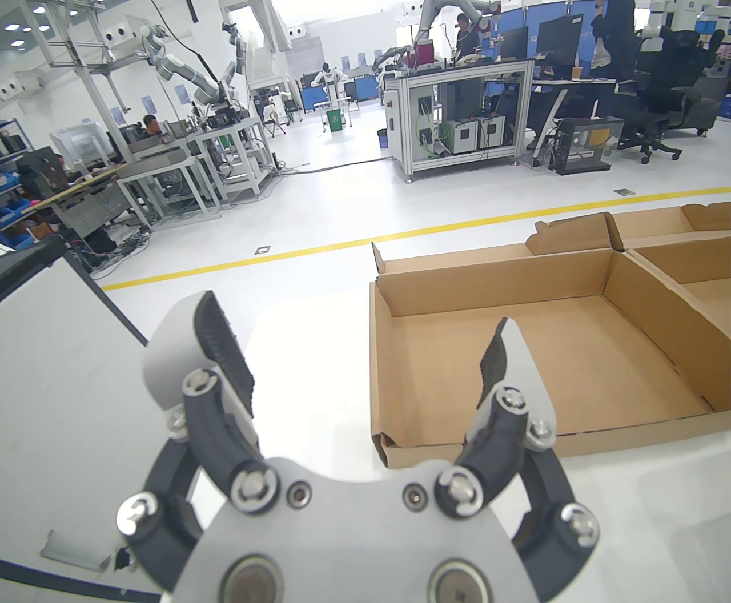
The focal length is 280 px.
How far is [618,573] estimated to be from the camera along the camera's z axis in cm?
16.2

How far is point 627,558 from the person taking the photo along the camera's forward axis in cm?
16.6

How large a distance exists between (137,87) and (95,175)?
1.83 metres

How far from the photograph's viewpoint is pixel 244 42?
10.975 feet

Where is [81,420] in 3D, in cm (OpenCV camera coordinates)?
(-41.7, 17.5, 38.4)

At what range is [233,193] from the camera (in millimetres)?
3810

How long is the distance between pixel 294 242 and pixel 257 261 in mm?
369

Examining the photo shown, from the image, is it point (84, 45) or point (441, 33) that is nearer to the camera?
point (84, 45)

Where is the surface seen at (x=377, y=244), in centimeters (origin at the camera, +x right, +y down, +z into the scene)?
(16.0, -46.6, 210.6)

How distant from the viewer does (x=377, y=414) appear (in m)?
0.22

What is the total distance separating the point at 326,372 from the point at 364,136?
5.30m

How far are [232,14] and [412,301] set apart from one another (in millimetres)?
6005

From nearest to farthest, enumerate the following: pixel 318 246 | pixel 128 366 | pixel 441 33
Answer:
pixel 128 366 < pixel 318 246 < pixel 441 33

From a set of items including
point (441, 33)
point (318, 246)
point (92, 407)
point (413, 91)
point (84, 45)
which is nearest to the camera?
point (92, 407)

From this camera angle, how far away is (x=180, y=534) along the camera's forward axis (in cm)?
5.9

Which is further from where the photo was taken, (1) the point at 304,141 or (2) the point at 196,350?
(1) the point at 304,141

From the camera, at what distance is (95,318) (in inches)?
16.75

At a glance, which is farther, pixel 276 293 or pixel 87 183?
pixel 87 183

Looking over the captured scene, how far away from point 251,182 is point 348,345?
12.164 feet

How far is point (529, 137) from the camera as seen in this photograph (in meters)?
2.93

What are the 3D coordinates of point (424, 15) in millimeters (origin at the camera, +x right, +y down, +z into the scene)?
(634, -2712, 2360)

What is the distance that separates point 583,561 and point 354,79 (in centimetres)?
711.5

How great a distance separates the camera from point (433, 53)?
2.51 metres
